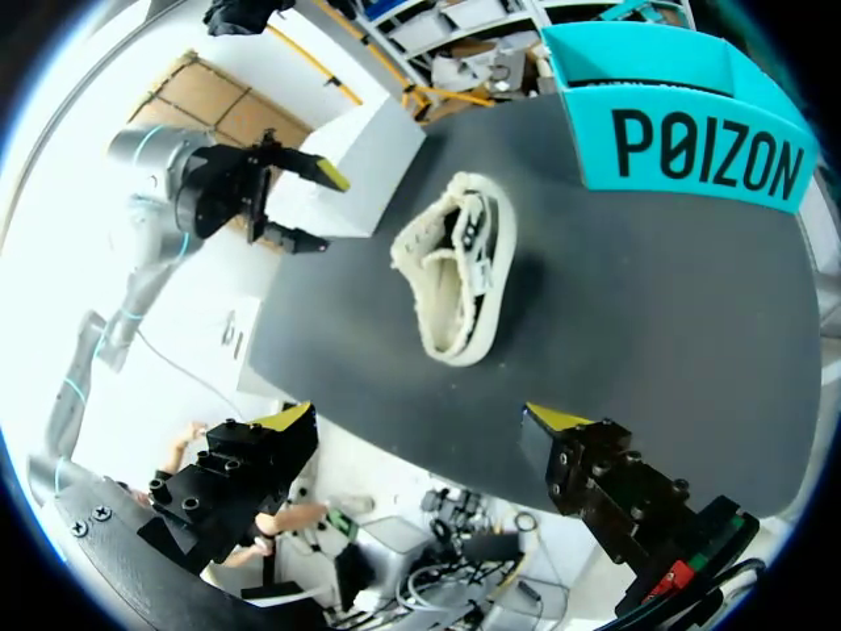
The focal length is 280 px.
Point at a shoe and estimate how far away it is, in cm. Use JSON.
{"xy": [454, 253], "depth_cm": 28.4}
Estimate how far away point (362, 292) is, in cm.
47.5
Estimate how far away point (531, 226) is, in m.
0.331
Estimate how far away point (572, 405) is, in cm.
23.7
